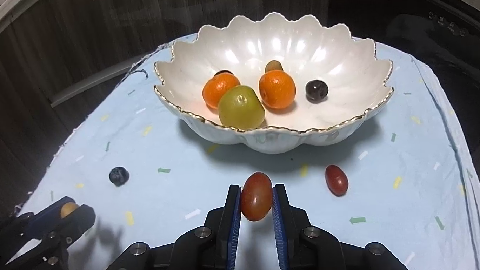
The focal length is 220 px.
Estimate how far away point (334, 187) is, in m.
0.18
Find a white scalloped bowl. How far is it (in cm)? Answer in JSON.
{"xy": [323, 45], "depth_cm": 30.9}
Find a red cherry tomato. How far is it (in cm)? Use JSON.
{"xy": [256, 195], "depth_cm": 11.0}
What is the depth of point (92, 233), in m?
0.15
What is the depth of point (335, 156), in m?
0.21
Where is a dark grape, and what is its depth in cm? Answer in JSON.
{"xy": [316, 90], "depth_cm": 24.7}
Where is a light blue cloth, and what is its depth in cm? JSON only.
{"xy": [410, 171], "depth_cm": 18.1}
